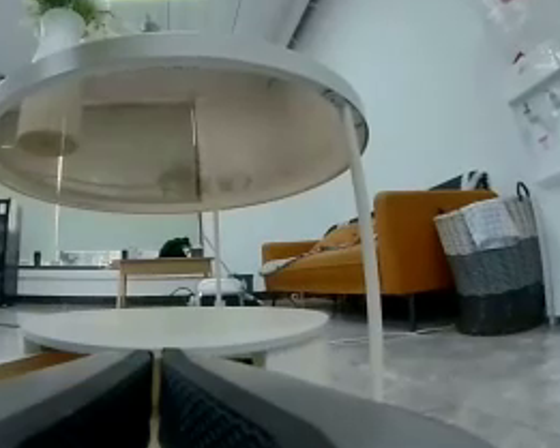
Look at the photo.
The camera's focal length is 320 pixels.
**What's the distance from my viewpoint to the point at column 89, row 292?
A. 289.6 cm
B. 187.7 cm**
A

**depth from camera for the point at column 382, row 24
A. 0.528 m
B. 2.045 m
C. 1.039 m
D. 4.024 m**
B

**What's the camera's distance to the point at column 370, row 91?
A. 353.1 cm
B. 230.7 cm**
B

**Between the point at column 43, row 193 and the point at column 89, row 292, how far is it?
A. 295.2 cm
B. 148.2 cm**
A

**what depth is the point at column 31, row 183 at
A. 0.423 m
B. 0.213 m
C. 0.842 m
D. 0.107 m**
A

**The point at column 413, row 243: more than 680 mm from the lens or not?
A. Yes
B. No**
A

